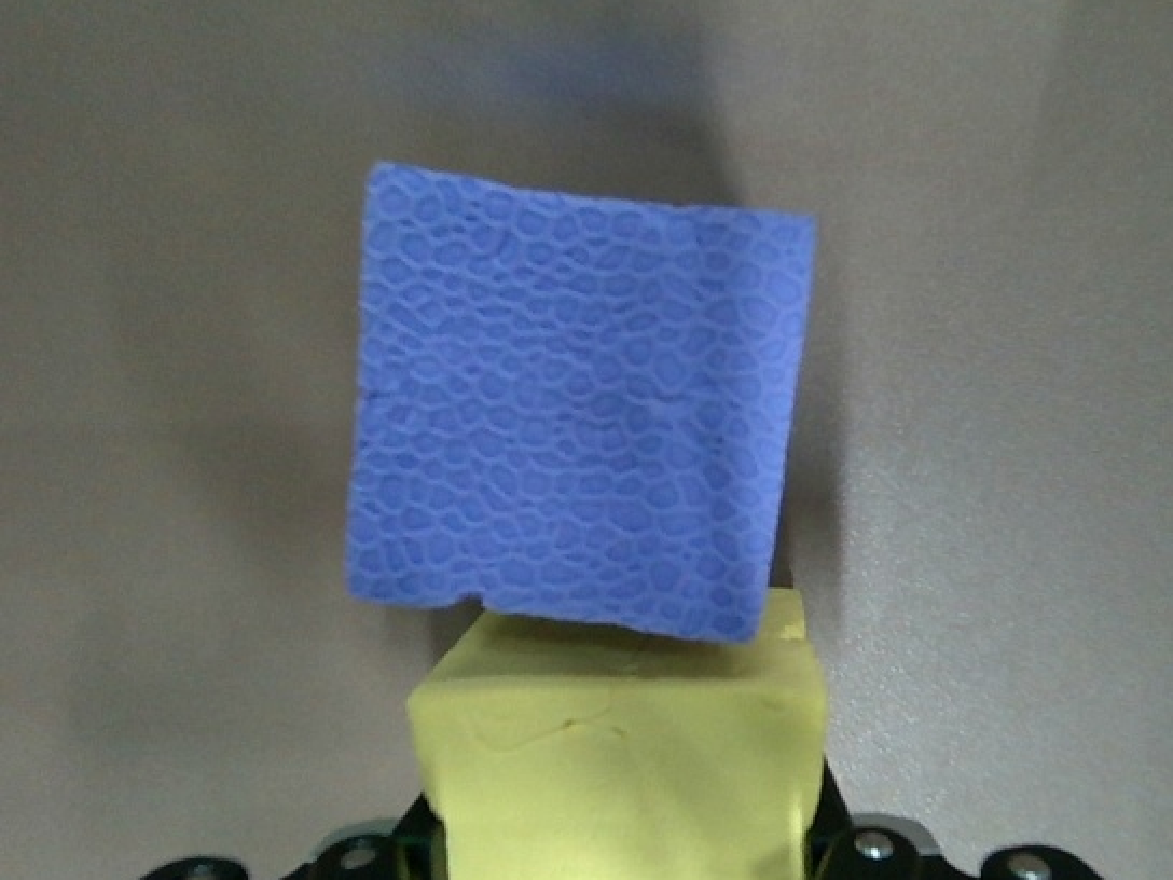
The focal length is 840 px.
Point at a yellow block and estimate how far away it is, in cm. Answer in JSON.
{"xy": [619, 779], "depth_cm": 12.2}
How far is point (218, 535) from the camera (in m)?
0.176
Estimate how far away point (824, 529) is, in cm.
17.9
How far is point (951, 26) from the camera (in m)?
0.166
